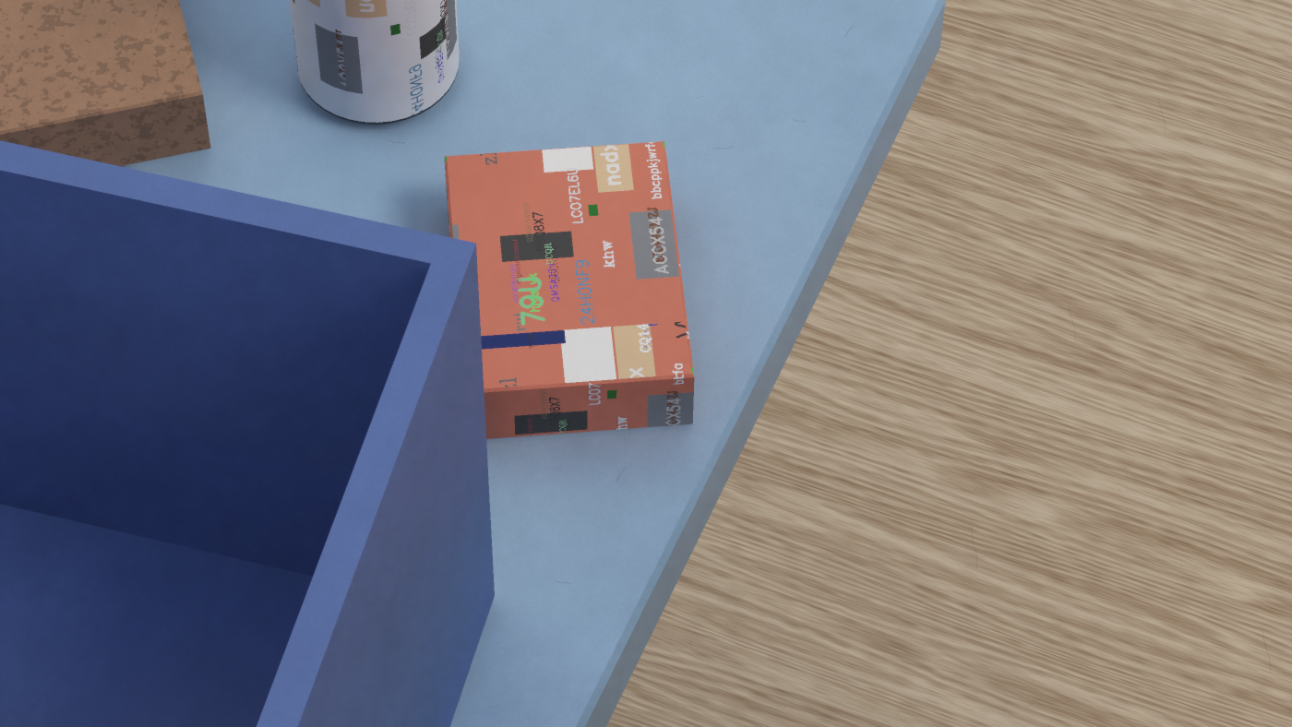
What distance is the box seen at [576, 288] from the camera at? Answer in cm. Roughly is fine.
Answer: Approx. 106 cm
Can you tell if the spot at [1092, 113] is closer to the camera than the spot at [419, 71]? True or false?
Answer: False
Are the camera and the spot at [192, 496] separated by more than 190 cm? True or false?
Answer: False
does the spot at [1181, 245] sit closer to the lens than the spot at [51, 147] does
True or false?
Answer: False
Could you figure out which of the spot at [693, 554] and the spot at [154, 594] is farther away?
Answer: The spot at [693, 554]
